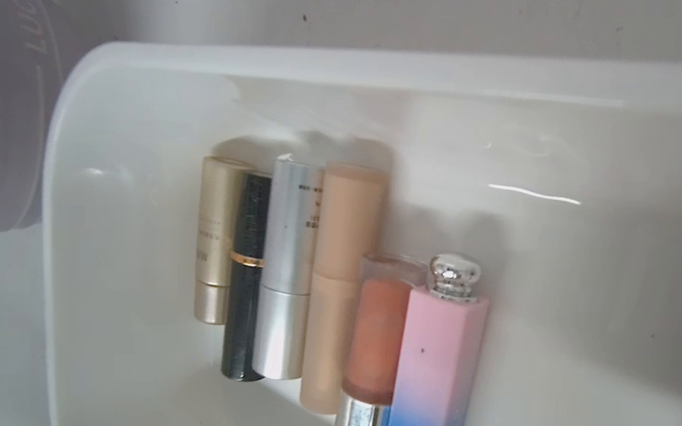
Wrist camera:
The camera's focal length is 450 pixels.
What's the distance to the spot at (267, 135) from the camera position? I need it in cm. 18.2 centimetres, roughly.
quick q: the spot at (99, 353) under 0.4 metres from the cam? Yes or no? Yes.
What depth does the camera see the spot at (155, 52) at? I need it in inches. Estimated at 5.2 inches.
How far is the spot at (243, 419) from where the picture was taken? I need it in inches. It's roughly 8.1 inches from the lens.
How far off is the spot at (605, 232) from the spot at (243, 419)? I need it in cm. ~17.4 centimetres
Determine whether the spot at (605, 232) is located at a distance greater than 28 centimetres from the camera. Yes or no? No.
